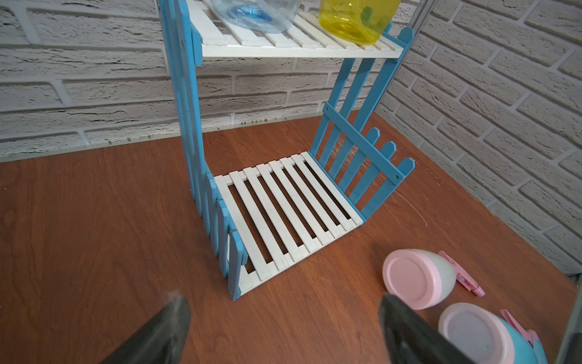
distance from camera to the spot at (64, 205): 33.1 cm
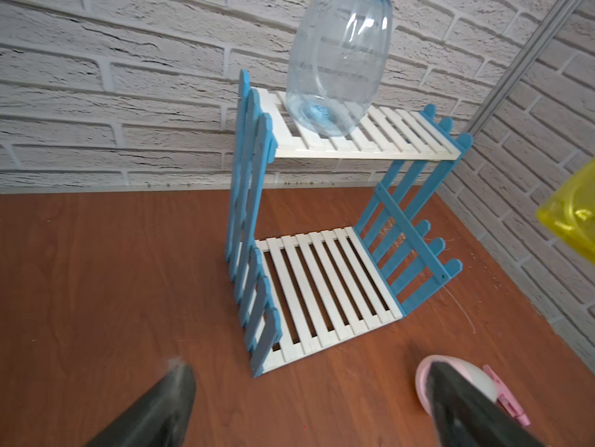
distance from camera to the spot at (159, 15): 37.3 cm
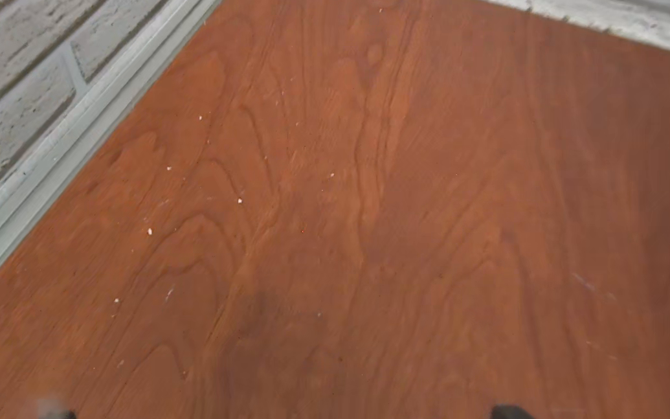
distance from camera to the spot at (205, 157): 28.5 cm
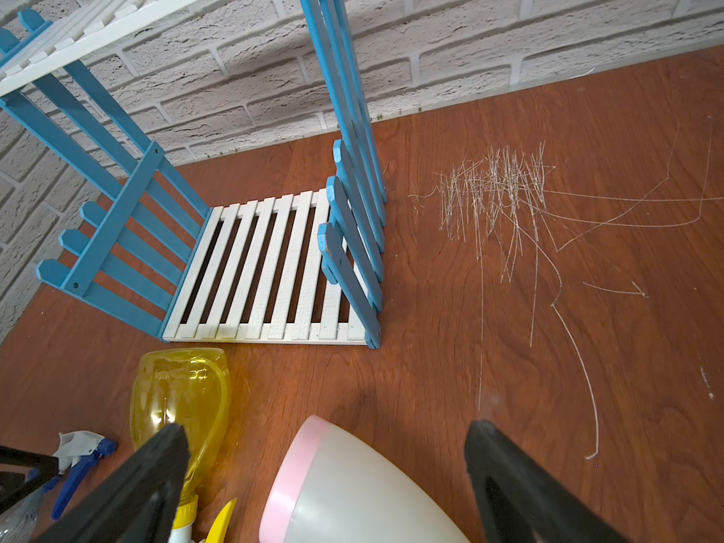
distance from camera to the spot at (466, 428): 27.1 cm
